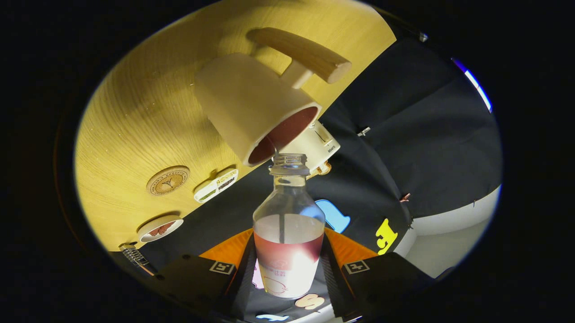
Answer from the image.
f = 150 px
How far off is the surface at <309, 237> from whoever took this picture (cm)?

About 9.7 centimeters

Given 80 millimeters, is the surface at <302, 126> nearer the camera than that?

No

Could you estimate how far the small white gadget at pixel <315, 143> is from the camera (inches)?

About 16.2 inches

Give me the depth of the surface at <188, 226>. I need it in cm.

About 49.8 centimeters

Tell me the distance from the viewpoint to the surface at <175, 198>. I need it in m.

About 0.243 meters

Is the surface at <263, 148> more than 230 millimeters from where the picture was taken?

No

